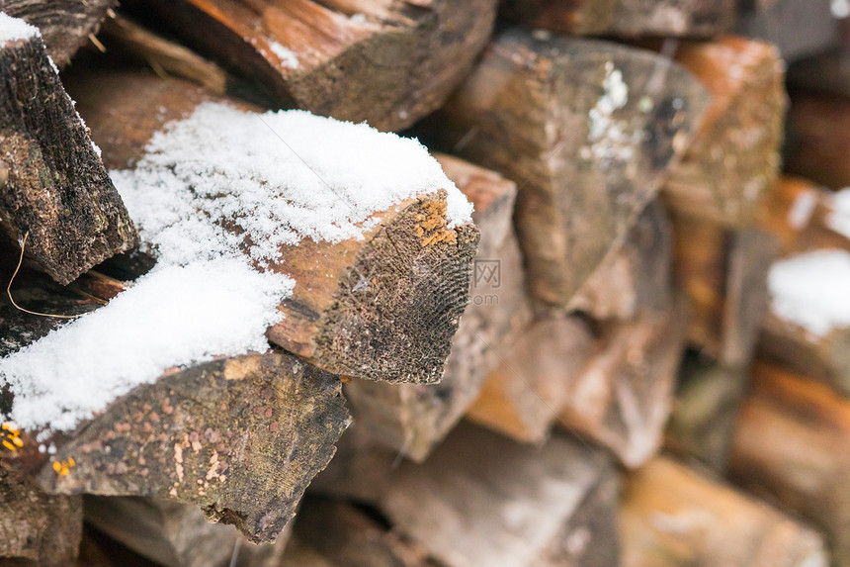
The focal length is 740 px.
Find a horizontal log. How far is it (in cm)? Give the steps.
Location: (325, 275)
Edge pixels: (76, 82), (450, 343)
Apparent size = sqrt((450 - 76)^2 + (343 - 82)^2) = 456 px
Real size ≈ 25.0 cm
Distance from the camera = focal length * real size / apparent size = 740 * 25.0 / 456 = 40.6 cm
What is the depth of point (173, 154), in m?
0.468
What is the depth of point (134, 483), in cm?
35.8
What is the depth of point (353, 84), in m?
0.511
